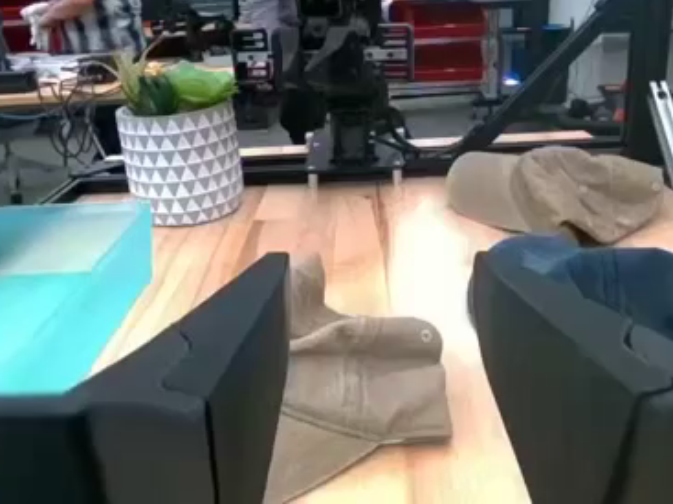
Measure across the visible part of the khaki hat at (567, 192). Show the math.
Real span: about 21.2 cm
Edges: (449, 176), (659, 205)
Apparent span = sqrt((659 - 449)^2 + (205 - 176)^2) = 212 px
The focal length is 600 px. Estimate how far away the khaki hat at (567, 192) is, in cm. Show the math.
Depth = focal length * real span / apparent span = 600 * 21.2 / 212 = 60.0 cm
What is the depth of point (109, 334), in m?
0.445
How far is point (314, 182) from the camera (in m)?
0.749
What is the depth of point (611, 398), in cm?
6.3
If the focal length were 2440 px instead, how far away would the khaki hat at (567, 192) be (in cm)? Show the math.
Depth = focal length * real span / apparent span = 2440 * 21.2 / 212 = 244.0 cm
